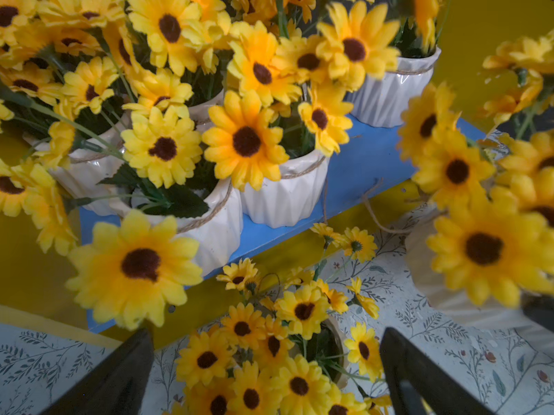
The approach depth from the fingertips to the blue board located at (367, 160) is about 21.6 cm.
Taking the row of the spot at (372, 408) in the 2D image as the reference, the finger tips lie above it.
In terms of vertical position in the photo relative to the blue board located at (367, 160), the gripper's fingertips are further down.
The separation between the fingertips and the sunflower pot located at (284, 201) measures 11.2 cm.
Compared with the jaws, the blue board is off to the right.
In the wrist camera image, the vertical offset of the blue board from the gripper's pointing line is 0.7 cm up.
